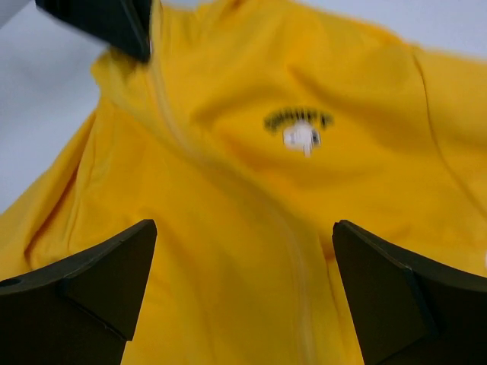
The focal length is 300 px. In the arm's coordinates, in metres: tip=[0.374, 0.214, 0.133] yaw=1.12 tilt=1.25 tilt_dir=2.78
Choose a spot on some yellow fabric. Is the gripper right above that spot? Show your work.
Yellow fabric: at (376, 89)
Going straight down, the gripper lands at: (279, 259)
Offset right in the image ≈ 0.097 m
Offset up in the image ≈ 0.146 m
Image right, in the arm's axes = (cos(yaw), sin(yaw)) = (cos(1.12), sin(1.12)) = (0.436, 0.900)
Image up, in the arm's axes = (-sin(yaw), cos(yaw)) = (-0.900, 0.436)
Move = offset right × image right + offset up × image up = 0.097 × (0.436, 0.900) + 0.146 × (-0.900, 0.436) = (-0.089, 0.151) m
Goal = tip + move = (0.374, 0.214) + (-0.089, 0.151) = (0.285, 0.365) m
Distance to move = √((-0.089)² + 0.151²) = 0.175 m
Lined up (within 0.02 m)? 0.175 ≥ 0.02, so no
